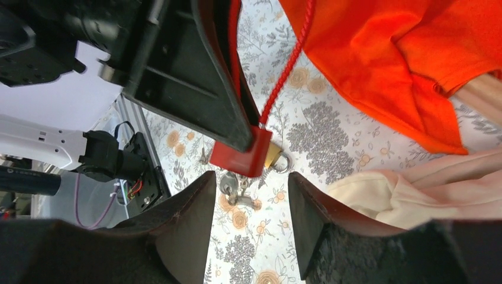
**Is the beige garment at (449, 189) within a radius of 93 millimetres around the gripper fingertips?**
no

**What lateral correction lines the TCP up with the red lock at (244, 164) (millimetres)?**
left 4 millimetres

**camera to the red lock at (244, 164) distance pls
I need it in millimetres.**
153 millimetres

